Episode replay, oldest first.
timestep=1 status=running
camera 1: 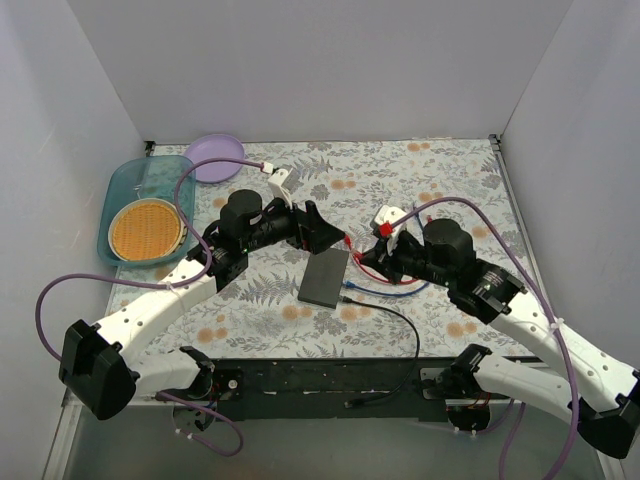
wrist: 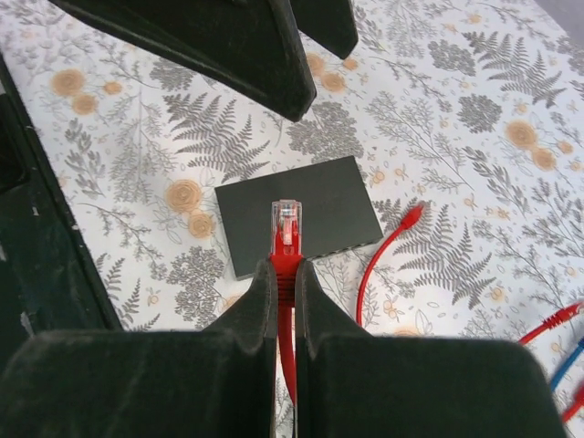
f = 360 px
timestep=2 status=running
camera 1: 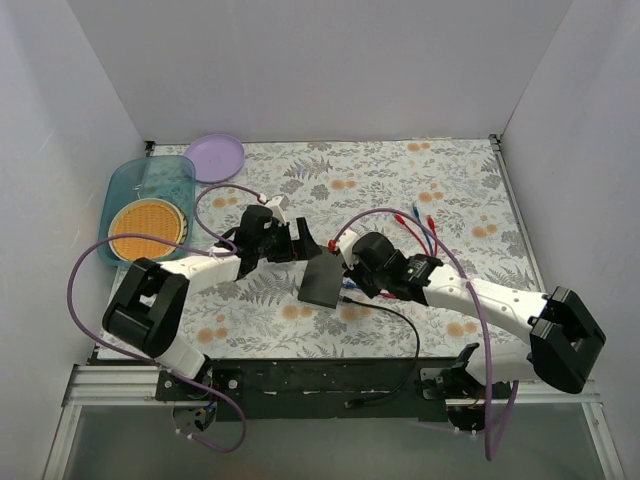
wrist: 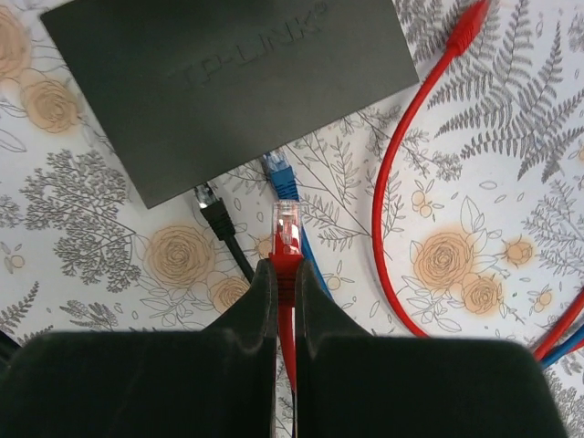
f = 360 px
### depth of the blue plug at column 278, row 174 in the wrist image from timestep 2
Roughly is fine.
20 centimetres

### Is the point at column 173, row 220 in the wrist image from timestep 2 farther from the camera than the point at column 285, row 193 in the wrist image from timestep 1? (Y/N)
N

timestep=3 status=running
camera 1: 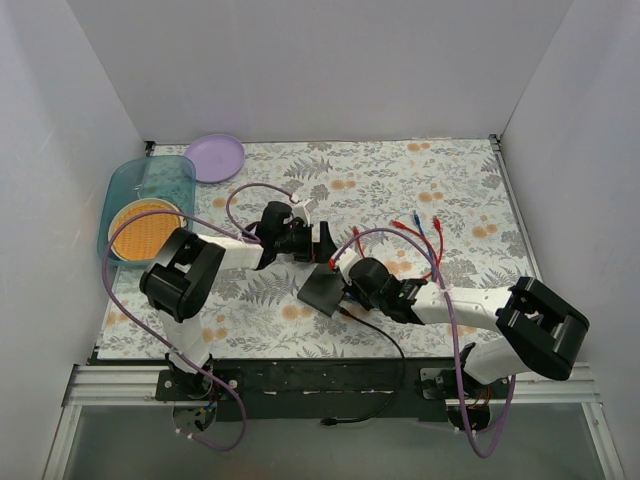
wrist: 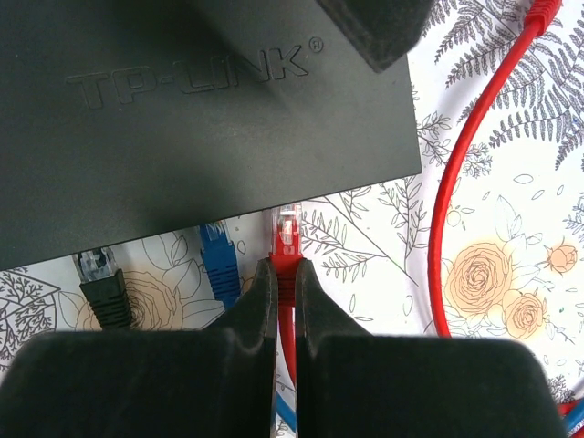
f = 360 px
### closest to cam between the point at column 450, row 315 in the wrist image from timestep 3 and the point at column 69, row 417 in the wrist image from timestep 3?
The point at column 69, row 417 in the wrist image from timestep 3

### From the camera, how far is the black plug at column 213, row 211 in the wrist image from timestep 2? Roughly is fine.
20 centimetres

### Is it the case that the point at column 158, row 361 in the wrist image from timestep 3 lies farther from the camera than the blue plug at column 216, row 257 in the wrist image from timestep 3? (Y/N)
N

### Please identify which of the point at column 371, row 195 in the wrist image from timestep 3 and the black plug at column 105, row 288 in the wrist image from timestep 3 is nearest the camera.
The black plug at column 105, row 288 in the wrist image from timestep 3

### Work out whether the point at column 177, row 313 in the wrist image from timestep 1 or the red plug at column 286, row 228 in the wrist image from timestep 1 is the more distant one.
The point at column 177, row 313 in the wrist image from timestep 1

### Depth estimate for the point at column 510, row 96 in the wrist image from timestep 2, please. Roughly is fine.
22 centimetres

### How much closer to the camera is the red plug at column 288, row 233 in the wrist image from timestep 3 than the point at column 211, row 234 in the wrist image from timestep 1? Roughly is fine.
25 centimetres

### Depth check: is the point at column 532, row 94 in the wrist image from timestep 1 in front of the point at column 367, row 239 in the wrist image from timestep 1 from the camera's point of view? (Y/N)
N

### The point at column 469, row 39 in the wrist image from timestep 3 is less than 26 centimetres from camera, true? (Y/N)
Y

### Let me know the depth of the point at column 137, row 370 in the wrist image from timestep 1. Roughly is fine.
3 centimetres

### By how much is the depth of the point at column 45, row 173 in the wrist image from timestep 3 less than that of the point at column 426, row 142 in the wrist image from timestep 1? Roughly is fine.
34 centimetres

